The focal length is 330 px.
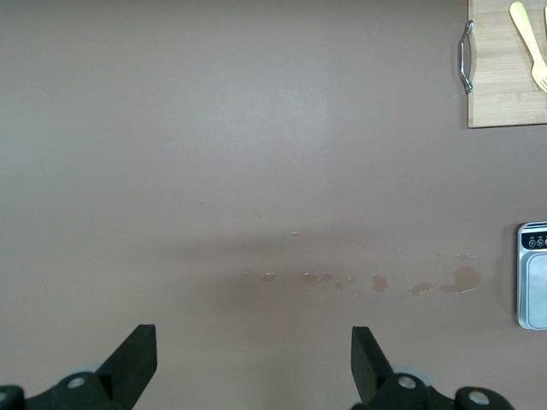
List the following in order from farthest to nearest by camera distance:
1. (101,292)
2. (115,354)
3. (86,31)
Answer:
(101,292), (86,31), (115,354)

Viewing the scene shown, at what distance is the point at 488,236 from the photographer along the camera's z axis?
2.013ft

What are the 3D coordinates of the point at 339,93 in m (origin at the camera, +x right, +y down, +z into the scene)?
(0.111, -0.201, 0.575)

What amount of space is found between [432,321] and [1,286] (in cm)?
81.4

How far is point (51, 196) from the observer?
58.9 centimetres

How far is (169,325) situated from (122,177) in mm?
290

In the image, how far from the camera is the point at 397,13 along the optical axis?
559mm

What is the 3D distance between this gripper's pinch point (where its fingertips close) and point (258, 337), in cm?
50.4

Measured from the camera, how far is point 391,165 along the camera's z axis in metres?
0.59

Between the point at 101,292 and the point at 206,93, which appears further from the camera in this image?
the point at 101,292

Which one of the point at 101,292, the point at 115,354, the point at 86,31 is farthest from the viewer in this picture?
the point at 101,292

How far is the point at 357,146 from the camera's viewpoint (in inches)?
23.13

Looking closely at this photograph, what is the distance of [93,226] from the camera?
23.53 inches

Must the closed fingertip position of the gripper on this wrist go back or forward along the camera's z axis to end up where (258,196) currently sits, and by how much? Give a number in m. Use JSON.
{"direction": "forward", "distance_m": 0.432}

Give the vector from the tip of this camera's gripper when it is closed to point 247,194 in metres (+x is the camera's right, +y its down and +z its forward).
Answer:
(-0.041, -0.088, 0.431)

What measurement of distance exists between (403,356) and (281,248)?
0.33m

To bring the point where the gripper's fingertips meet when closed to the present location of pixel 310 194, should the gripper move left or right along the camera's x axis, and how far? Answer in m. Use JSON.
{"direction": "right", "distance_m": 0.072}

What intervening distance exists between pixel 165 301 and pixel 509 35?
768 mm

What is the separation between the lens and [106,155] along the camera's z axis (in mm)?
581

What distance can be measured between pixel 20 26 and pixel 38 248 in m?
0.38

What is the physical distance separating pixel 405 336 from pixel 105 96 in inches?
27.76

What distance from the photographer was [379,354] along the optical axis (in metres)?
0.13

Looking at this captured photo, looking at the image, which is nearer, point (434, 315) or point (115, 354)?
point (115, 354)

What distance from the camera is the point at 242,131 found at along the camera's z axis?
580mm

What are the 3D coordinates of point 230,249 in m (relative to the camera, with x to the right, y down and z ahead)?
(-0.084, 0.075, 0.608)

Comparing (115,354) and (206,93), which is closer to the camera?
(115,354)

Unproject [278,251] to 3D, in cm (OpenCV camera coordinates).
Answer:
(0.4, 7.9, 61.0)
